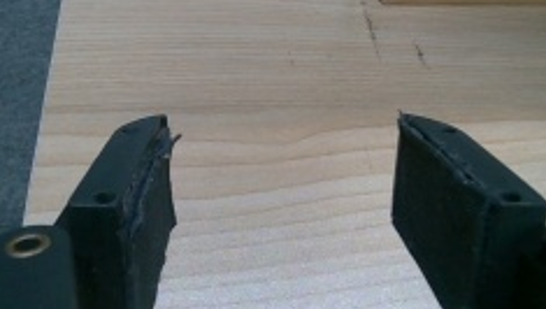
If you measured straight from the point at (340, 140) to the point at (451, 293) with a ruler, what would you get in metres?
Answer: Approx. 0.121 metres.
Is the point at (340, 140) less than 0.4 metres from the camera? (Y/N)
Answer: Y.
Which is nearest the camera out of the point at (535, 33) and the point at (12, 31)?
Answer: The point at (535, 33).
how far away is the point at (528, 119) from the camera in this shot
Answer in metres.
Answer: Approx. 0.226 metres.
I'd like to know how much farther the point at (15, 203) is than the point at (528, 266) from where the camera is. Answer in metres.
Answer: Approx. 0.710 metres.
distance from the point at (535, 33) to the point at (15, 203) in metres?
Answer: Approx. 0.773 metres.
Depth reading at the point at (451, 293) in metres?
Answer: Approx. 0.086 metres.
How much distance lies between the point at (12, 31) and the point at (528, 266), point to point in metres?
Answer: Approx. 1.111 metres.
